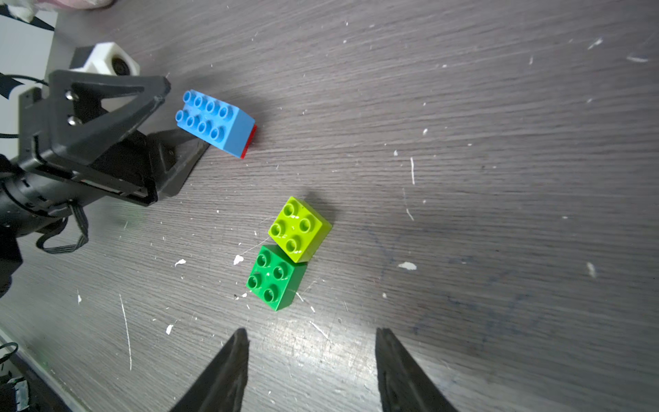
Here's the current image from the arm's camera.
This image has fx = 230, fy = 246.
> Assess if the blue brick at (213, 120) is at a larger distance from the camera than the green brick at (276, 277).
Yep.
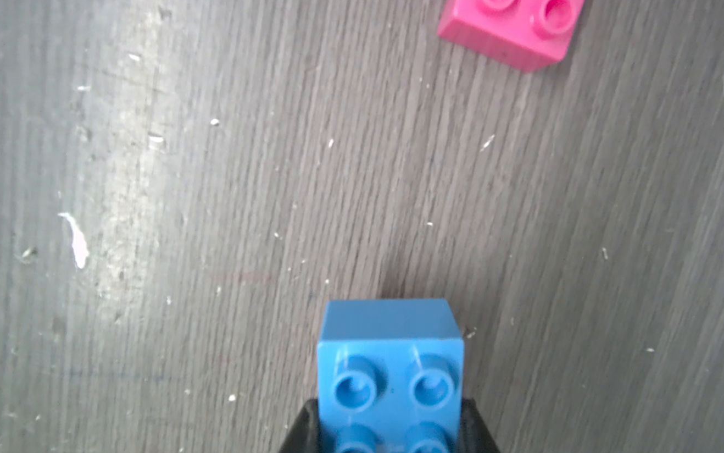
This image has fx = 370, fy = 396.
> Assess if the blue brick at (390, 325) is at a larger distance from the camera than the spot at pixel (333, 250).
Nope.
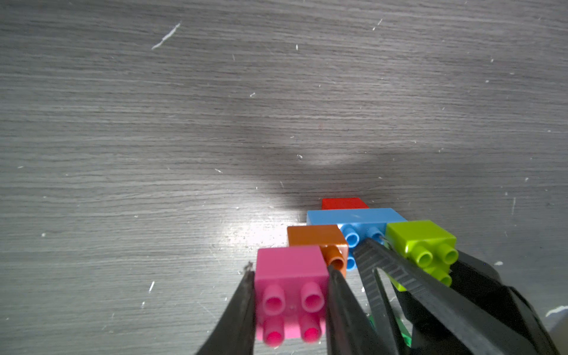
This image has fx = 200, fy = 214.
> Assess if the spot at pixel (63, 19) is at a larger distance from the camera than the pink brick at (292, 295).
Yep.
